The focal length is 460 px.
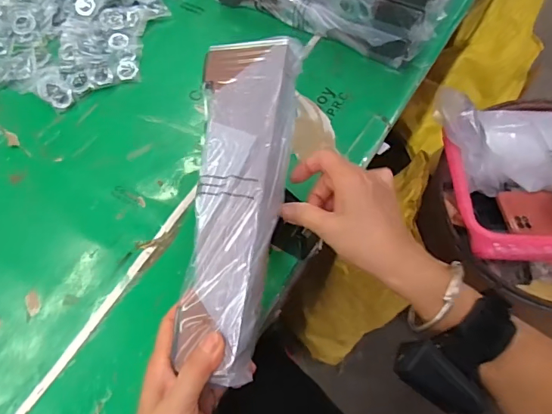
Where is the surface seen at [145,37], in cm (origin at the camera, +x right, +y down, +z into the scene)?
(-18.5, -24.1, 64.6)

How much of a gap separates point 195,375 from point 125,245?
0.701 ft

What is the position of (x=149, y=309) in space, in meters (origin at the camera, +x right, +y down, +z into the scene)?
(-0.135, 0.109, 0.485)

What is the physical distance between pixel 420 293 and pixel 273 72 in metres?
0.23

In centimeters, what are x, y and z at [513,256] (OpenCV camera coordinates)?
(32.6, 6.8, 62.4)

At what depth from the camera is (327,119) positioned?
0.57m

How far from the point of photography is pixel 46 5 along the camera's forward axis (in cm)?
66.7

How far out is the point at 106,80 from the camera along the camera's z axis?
2.016 ft

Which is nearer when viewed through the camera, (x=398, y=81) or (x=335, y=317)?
(x=398, y=81)

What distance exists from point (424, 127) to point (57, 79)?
649 mm

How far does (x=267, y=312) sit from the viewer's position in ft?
1.56

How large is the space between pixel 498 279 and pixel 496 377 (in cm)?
33.1

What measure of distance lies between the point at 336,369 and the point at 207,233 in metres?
0.74

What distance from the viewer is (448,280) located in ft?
1.15

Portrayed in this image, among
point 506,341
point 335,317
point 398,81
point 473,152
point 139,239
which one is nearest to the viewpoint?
point 506,341

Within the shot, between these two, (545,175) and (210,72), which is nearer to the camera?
(210,72)

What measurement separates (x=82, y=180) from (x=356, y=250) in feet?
1.18

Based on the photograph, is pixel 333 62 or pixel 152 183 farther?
pixel 333 62

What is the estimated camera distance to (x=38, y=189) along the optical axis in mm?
553

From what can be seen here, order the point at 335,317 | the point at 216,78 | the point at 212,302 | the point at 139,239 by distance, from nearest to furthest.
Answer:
the point at 212,302 → the point at 216,78 → the point at 139,239 → the point at 335,317

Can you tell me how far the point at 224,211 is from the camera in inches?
15.68

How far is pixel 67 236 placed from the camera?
52.2cm

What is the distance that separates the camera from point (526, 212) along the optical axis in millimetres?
637
